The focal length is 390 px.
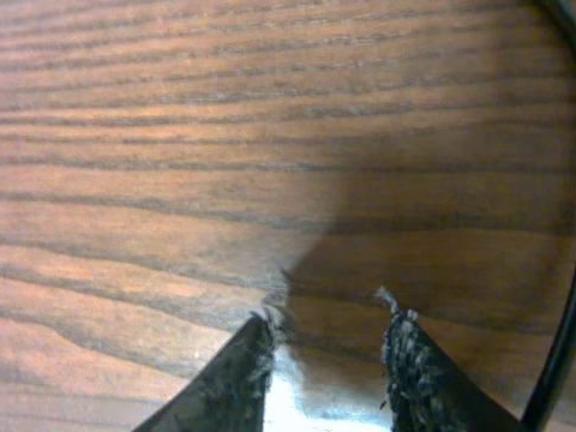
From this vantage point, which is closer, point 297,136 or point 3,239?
point 297,136

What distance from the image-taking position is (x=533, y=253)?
0.092 m

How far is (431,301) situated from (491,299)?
1.5 cm

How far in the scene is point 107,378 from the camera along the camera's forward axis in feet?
0.418

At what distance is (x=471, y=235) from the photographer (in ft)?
0.317

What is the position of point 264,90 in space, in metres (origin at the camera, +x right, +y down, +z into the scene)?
(-0.007, -0.037, 0.115)

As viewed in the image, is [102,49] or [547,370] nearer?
[547,370]

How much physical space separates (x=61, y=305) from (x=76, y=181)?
0.134ft

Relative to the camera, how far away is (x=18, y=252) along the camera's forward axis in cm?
14.0

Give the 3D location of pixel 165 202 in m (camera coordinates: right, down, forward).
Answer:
(-0.037, -0.004, 0.123)

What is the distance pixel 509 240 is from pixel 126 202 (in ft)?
0.369

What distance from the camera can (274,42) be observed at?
0.114 m

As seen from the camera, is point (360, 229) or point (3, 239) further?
point (3, 239)

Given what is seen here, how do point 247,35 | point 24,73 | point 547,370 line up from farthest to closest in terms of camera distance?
point 24,73
point 247,35
point 547,370

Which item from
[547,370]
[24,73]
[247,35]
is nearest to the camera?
[547,370]

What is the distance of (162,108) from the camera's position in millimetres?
125

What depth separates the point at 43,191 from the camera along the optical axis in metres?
0.137

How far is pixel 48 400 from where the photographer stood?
13.4cm

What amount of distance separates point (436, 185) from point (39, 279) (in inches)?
5.15

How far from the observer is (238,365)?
0.071 metres

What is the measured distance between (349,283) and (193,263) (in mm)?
47

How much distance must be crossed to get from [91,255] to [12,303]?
0.118 ft

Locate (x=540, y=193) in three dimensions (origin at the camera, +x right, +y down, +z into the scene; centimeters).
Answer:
(6.3, -0.6, 9.2)
